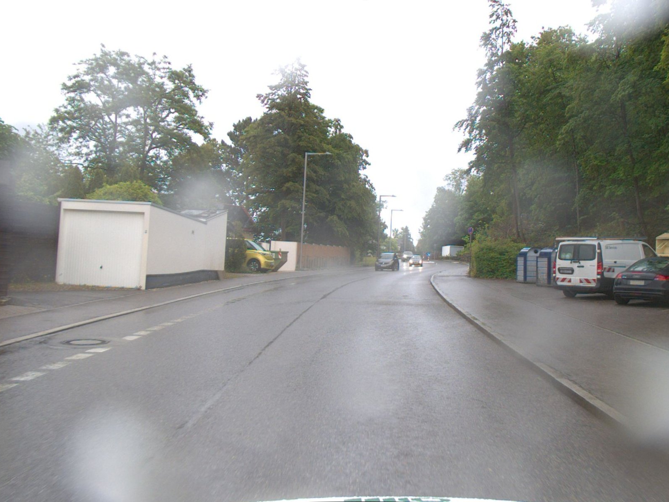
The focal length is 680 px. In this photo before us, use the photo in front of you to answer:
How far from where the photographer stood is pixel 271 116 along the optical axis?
61.4 m

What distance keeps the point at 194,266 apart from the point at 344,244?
5018 centimetres

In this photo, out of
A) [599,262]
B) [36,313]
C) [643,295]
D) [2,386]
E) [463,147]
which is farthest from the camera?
[463,147]

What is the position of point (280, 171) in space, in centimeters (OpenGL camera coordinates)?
(-484, 685, -6099)

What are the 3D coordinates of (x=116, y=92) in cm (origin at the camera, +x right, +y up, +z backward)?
(-1439, 999, -4514)

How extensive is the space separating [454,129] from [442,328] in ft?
111

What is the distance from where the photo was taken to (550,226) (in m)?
46.0

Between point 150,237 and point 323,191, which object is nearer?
point 150,237

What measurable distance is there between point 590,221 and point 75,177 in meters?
33.1

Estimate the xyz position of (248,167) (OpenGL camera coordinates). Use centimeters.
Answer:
(-912, 841, -7225)

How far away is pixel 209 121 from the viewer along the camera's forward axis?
158ft

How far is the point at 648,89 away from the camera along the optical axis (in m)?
28.7

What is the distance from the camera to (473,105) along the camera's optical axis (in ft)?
141

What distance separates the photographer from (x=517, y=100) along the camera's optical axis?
139 ft

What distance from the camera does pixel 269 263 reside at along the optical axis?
3912 centimetres

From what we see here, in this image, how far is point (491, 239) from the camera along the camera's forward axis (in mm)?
43218

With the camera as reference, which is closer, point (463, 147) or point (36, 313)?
point (36, 313)

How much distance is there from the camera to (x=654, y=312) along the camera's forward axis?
1621 cm

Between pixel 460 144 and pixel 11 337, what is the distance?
122 feet

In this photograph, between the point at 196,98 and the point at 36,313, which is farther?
the point at 196,98

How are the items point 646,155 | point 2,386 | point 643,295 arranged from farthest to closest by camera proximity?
point 646,155
point 643,295
point 2,386

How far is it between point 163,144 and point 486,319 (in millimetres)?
38275

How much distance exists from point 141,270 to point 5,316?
8489mm
